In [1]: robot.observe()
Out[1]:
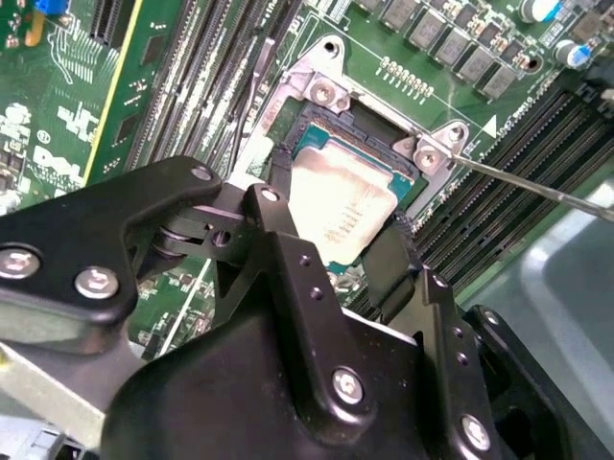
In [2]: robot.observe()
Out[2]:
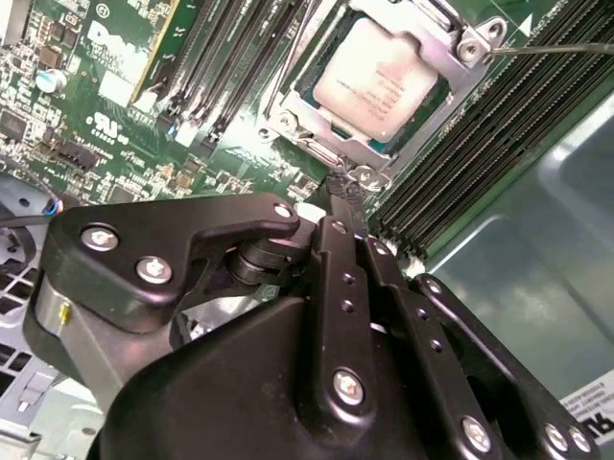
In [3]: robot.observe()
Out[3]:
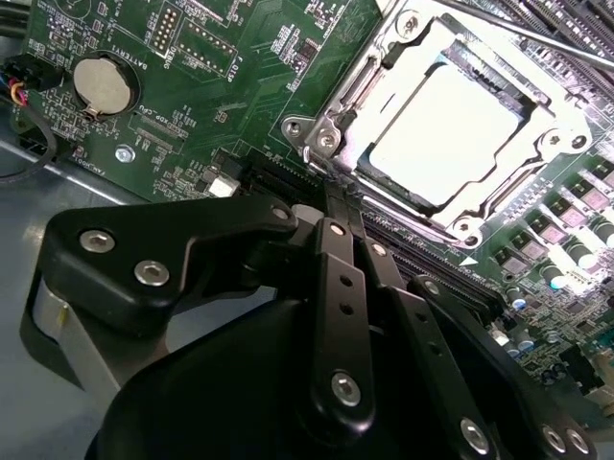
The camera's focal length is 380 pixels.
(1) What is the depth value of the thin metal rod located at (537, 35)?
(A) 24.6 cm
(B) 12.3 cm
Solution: (B) 12.3 cm
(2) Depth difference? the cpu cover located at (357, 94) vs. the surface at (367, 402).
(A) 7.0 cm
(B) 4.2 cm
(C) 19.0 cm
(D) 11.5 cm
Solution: (A) 7.0 cm
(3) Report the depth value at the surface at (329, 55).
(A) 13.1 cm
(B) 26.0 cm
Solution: (A) 13.1 cm
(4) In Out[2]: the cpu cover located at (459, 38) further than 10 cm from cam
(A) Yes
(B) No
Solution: (A) Yes
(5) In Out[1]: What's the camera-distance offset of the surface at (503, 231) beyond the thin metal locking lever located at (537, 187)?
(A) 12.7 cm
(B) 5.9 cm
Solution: (B) 5.9 cm
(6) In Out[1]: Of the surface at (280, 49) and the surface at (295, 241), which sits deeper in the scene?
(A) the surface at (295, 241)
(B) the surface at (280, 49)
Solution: (B) the surface at (280, 49)
